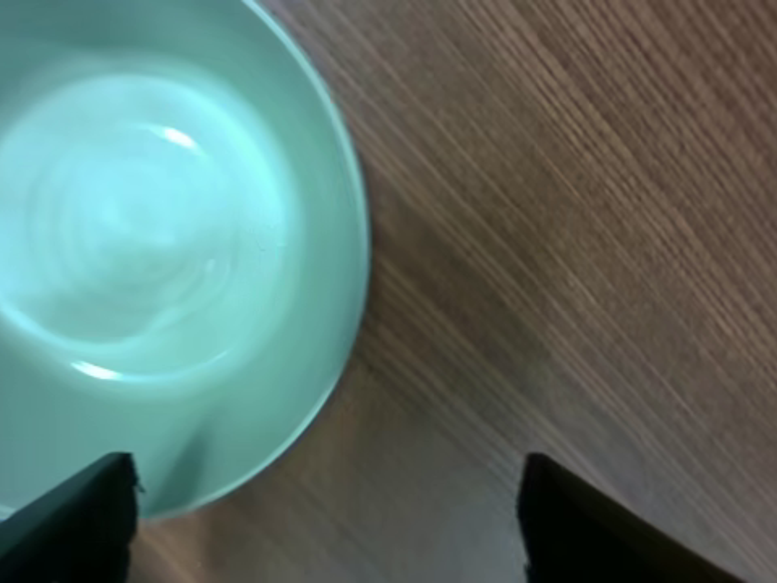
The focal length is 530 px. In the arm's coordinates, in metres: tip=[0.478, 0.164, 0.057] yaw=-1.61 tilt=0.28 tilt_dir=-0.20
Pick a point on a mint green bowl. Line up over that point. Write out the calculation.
Mint green bowl: pixel (89, 243)
Where the gripper would land: (317, 365)
Offset right in the picture ≈ -0.065 m
Offset up in the picture ≈ 0.036 m
Picture right, in the arm's axes = (cos(yaw), sin(yaw)) = (cos(-1.61), sin(-1.61)) = (-0.039, -0.999)
Picture up, in the arm's axes = (-sin(yaw), cos(yaw)) = (0.999, -0.039)
Move = offset right × picture right + offset up × picture up = -0.065 × (-0.039, -0.999) + 0.036 × (0.999, -0.039) = (0.038, 0.064) m
Target = tip + move = (0.478, 0.164) + (0.038, 0.064) = (0.516, 0.228) m
Length of the move = √(0.038² + 0.064²) = 0.074 m
Already lined up (within 0.02 m)? 0.074 ≥ 0.02, so no
